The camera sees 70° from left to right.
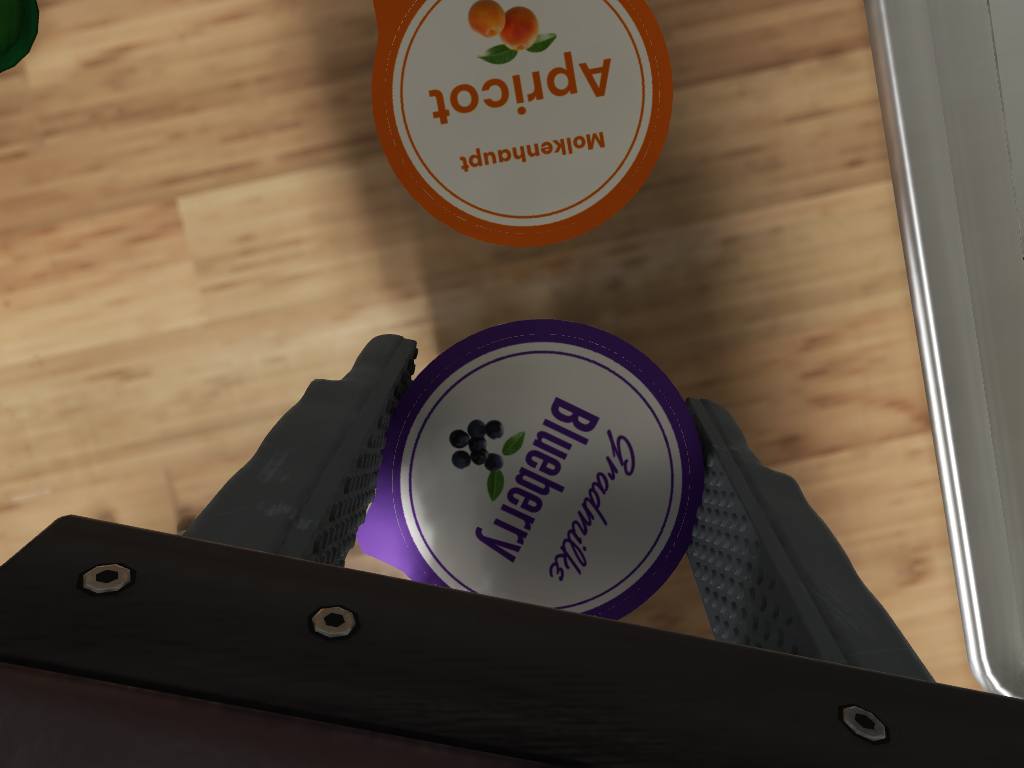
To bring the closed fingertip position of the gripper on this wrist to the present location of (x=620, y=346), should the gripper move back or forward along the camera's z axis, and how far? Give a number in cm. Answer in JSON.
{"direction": "back", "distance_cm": 3.5}

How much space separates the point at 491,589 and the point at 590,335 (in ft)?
0.19

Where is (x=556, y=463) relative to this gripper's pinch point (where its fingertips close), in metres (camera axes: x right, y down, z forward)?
(0.001, 0.010, -0.033)

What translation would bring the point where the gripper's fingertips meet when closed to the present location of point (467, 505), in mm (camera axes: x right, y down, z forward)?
(-17, 19, -33)

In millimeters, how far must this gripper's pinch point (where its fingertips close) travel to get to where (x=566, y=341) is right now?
39

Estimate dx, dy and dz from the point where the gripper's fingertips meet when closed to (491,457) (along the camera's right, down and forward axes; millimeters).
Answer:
(-12, 8, -34)

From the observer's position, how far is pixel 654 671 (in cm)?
6.9

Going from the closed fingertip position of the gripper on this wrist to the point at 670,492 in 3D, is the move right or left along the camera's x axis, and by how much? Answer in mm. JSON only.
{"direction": "right", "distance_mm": 26}

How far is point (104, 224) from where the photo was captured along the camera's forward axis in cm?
23.2

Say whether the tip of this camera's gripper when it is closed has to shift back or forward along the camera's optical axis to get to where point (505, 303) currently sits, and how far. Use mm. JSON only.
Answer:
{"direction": "forward", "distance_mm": 52}

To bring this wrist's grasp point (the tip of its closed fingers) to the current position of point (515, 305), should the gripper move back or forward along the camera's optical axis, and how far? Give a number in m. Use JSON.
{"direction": "forward", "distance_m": 0.052}

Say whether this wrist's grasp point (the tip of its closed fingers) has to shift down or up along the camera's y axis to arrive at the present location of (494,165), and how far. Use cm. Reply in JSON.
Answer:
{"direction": "up", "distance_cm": 5.7}

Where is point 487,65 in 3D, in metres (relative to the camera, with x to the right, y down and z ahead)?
(-0.006, -0.072, 0.165)

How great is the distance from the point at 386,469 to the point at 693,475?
0.212ft

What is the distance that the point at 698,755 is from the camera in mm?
61

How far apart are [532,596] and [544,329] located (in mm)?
57

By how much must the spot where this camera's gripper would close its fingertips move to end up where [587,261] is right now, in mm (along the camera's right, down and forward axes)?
(17, -47, 51)

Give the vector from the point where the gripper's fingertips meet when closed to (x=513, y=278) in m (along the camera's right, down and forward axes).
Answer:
(-0.007, -0.041, 0.051)

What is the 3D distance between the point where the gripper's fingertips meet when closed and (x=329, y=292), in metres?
0.09

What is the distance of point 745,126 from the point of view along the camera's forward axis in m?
0.23
